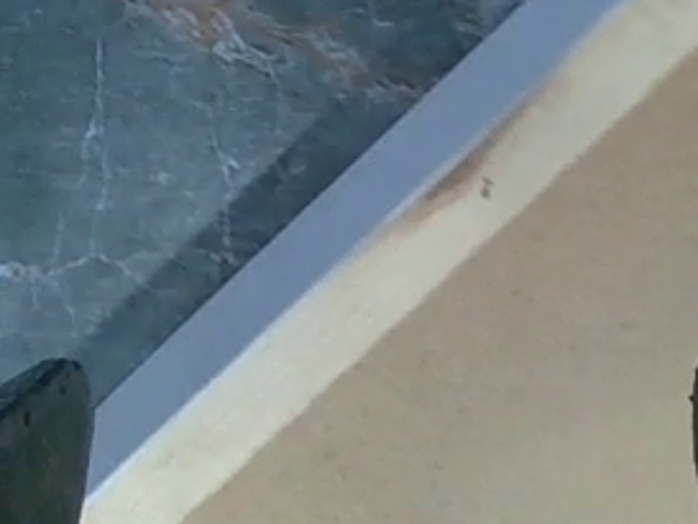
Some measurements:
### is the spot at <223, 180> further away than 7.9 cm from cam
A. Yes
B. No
A

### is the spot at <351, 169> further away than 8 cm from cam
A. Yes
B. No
A

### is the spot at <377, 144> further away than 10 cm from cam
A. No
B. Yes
B

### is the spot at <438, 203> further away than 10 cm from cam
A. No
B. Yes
B

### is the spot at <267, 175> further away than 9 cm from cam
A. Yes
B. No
A

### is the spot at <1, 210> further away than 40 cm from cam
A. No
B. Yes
A

